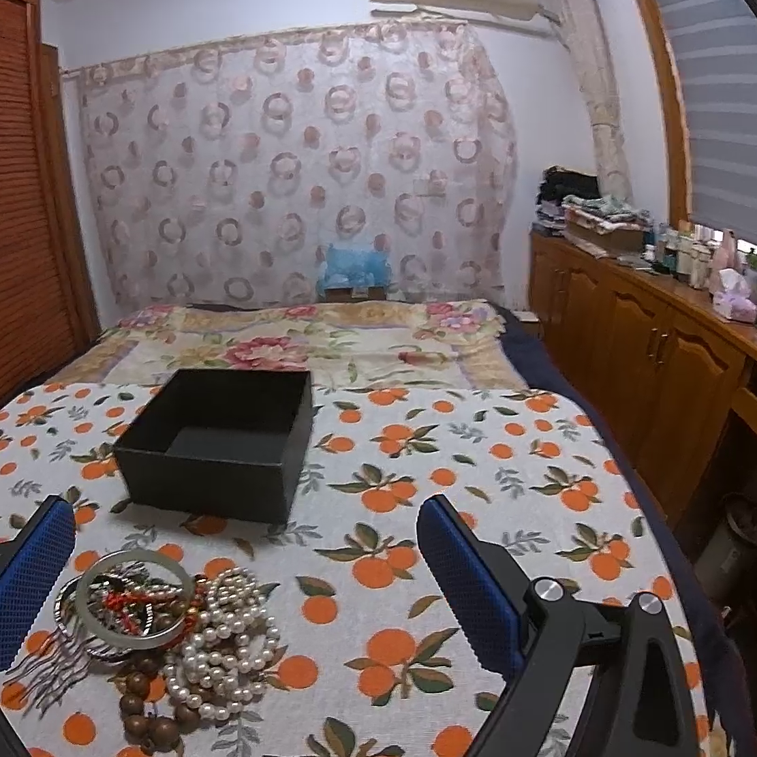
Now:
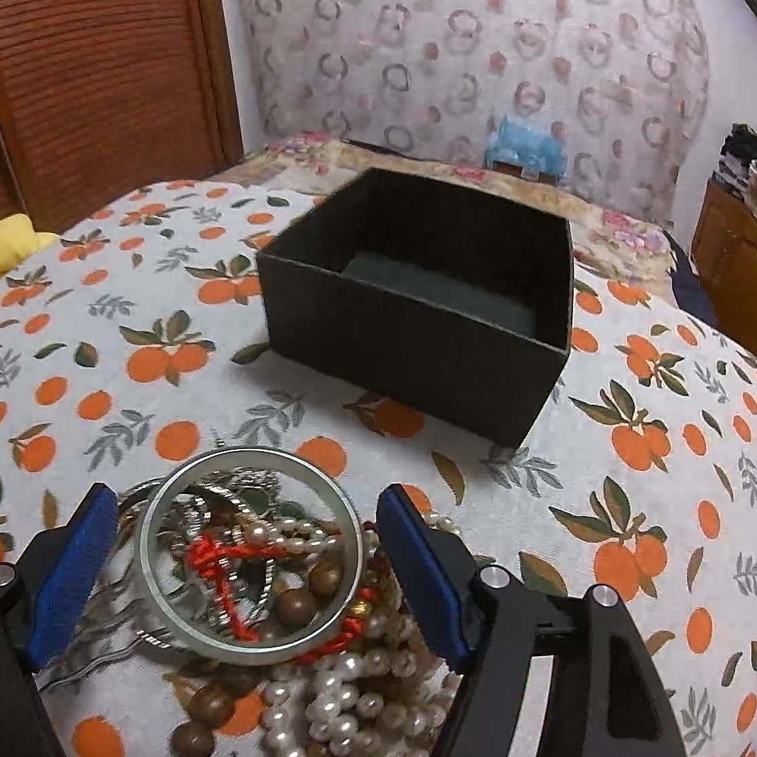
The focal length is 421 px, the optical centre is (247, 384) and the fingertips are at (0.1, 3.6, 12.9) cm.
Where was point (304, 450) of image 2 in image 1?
[159, 551]
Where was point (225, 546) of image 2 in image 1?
[123, 598]
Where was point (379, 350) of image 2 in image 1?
[188, 491]
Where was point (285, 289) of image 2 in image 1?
[132, 466]
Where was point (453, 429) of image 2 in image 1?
[244, 523]
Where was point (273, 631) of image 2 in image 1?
[158, 638]
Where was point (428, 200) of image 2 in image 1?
[216, 386]
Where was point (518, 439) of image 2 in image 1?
[285, 519]
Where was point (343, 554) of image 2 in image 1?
[185, 594]
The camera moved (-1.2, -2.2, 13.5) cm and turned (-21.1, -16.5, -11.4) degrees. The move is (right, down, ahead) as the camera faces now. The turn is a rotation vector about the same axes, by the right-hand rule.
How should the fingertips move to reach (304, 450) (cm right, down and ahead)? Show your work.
Same point in image 1: (159, 551)
Lens distortion: too large to triangulate
Depth by eye ≈ 16.7 cm
Right of the camera = (x − centre x) × depth / focal length = (304 − 247) × 16.7 / 421 = 2.3 cm
Down from the camera = (y − centre y) × depth / focal length = (450 − 384) × 16.7 / 421 = 2.6 cm
Offset = (right, down, depth) − fingertips = (2.3, 2.6, 16.7) − (0.1, 3.6, 12.9) = (2.2, -1.0, 3.8) cm
Would the fingertips close on that exact spot? no
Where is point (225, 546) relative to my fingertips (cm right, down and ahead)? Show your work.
Same point in image 1: (123, 598)
Lens distortion: too large to triangulate
Depth by eye ≈ 12.0 cm
Right of the camera ≈ -0.7 cm
Down from the camera ≈ 4.9 cm
Offset = (right, down, depth) − fingertips = (-0.7, 4.9, 12.0) − (0.1, 3.6, 12.9) = (-0.8, 1.3, -0.9) cm
Would the fingertips close on that exact spot? yes
